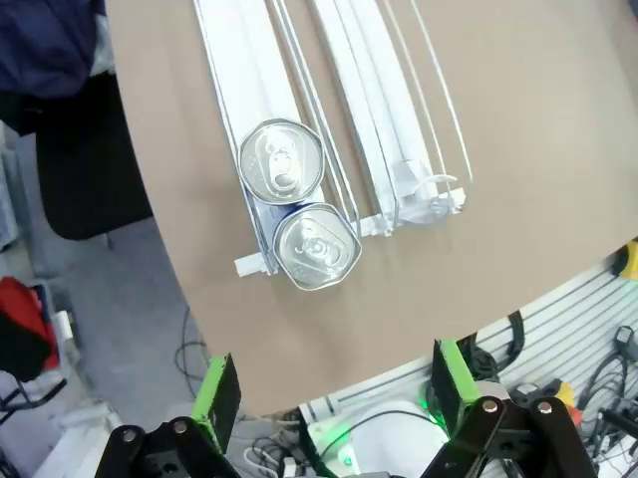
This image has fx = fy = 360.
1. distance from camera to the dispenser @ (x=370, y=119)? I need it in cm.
33.8
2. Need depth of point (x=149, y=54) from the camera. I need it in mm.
298
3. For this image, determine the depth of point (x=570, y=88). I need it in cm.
37.5
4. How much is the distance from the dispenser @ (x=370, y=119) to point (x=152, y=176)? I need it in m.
0.223
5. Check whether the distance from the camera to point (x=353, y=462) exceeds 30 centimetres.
yes
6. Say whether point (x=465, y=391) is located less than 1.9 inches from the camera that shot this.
no
